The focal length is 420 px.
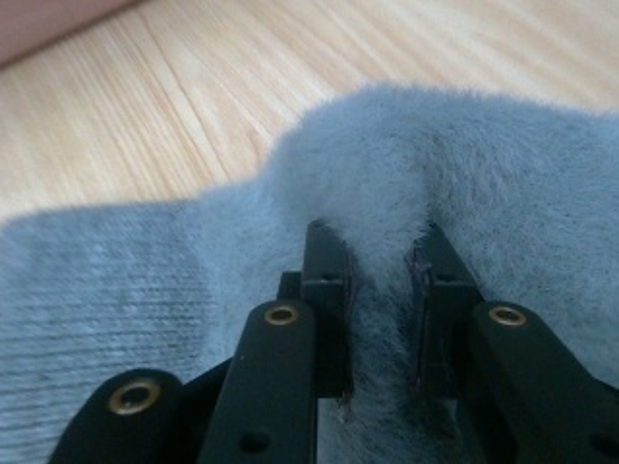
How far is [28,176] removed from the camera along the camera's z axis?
169mm

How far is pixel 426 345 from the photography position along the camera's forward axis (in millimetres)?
81

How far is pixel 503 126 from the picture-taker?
12.6 cm

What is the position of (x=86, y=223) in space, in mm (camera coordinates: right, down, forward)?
(-79, -3, 153)

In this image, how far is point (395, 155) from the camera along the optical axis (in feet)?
0.37

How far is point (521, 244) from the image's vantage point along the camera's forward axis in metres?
0.11

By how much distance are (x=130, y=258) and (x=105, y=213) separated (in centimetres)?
3.9

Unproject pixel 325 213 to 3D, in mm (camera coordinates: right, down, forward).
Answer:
(4, -5, 106)

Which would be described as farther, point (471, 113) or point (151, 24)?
point (151, 24)

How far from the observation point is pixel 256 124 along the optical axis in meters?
0.17

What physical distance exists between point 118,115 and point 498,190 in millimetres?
151

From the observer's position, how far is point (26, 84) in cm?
18.9

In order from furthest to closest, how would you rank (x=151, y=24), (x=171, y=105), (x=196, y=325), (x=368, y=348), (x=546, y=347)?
(x=151, y=24) > (x=171, y=105) > (x=196, y=325) > (x=368, y=348) > (x=546, y=347)

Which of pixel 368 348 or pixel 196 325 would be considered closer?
pixel 368 348

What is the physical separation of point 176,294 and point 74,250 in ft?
0.17

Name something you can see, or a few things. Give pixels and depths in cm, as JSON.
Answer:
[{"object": "grey mitten", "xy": [517, 182], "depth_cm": 11.6}]

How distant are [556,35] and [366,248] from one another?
15.2cm

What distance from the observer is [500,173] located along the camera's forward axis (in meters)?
0.12
